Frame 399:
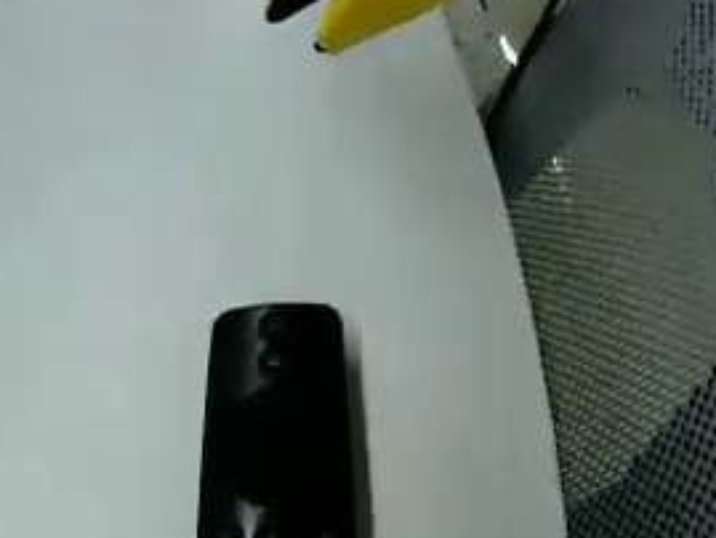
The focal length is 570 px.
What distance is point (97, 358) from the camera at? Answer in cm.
15.7 centimetres.
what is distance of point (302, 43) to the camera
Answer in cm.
29.8 centimetres.
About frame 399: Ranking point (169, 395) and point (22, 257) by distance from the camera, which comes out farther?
Point (22, 257).
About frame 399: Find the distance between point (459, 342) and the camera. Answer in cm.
17.5 centimetres.
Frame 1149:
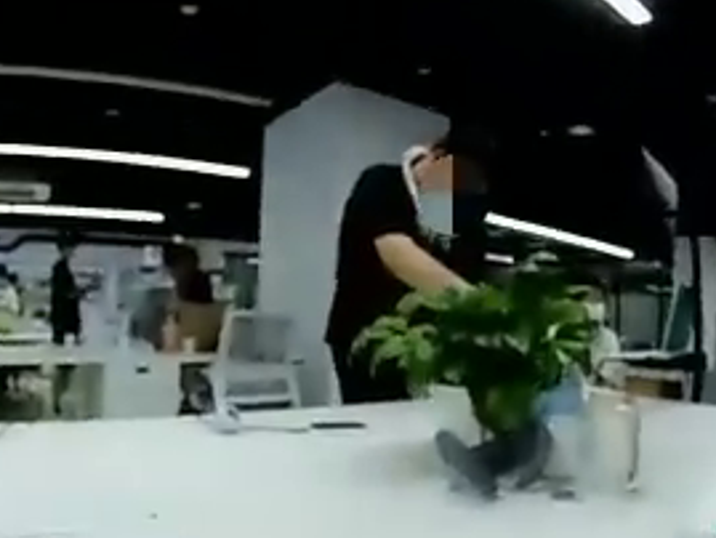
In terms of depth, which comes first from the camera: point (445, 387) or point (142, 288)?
Point (445, 387).
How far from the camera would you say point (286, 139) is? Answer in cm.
387.4 centimetres.
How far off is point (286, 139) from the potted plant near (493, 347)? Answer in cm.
333.4 centimetres.
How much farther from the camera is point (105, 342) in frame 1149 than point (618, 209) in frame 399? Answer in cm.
292.8 centimetres.
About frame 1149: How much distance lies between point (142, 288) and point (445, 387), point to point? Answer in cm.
279.8 centimetres.
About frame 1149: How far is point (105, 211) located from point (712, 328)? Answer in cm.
593.4 centimetres.
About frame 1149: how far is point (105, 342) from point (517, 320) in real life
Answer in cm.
293.6 centimetres.
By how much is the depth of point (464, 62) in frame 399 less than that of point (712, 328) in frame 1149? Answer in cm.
441.1 centimetres.
